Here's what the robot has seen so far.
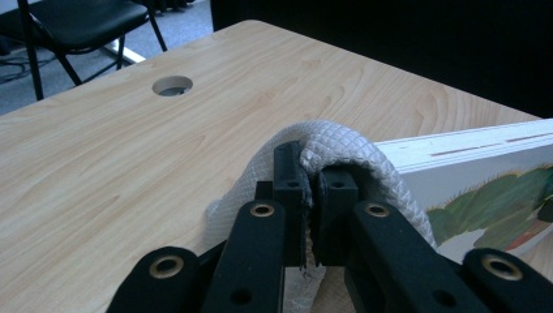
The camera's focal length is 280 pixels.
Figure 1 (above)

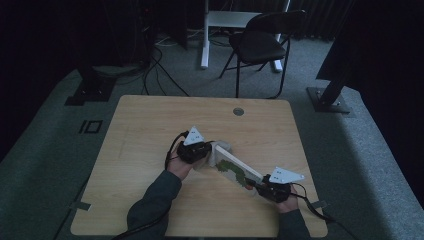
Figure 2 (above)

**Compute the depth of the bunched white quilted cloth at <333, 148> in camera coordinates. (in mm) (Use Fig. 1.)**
89

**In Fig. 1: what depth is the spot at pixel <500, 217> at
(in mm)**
150

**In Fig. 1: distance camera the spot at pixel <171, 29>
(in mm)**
1907

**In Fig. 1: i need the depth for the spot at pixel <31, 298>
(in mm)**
178

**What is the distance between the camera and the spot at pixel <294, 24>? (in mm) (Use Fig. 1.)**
1293

